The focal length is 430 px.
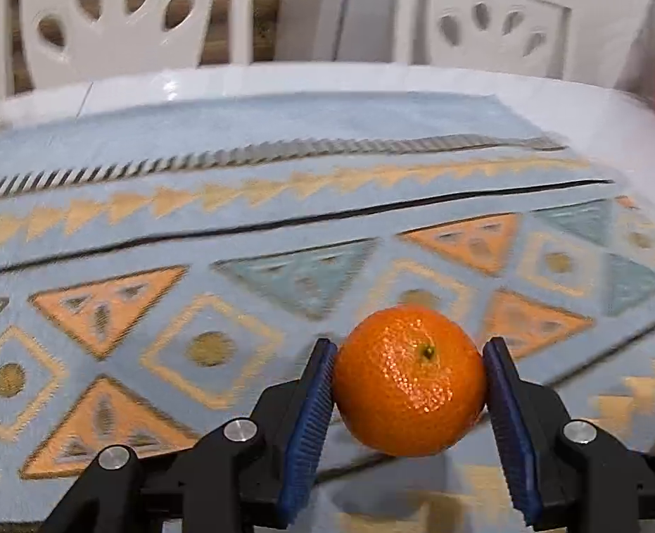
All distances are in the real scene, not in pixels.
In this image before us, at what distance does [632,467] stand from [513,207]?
9.08 inches

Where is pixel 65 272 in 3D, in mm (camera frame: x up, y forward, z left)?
(-5, 192, 134)

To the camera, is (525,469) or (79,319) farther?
(79,319)

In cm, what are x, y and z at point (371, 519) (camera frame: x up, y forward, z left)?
(-9.2, 13.9, -1.2)

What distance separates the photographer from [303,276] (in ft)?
0.694

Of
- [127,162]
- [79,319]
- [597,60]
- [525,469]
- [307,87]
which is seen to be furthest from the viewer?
[597,60]

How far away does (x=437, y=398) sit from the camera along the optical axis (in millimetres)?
98

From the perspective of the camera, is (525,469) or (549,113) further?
(549,113)

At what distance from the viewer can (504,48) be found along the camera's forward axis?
0.583 m

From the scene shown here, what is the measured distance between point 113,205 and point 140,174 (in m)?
0.035

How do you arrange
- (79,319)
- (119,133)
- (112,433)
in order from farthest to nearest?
1. (119,133)
2. (79,319)
3. (112,433)

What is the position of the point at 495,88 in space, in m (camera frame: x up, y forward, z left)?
(0.216, 0.465, -0.197)

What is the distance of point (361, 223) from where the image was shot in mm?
239

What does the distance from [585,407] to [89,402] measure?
0.222 m

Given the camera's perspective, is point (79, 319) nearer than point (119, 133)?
Yes

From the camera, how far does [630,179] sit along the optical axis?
36.5cm

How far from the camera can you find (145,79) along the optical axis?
0.375 meters

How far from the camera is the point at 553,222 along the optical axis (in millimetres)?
262

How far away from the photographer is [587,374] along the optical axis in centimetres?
18.6

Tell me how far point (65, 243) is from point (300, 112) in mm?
216

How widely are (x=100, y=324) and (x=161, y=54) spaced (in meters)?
0.438

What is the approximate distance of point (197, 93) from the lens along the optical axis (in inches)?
13.92

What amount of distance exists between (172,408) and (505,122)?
1.242 feet
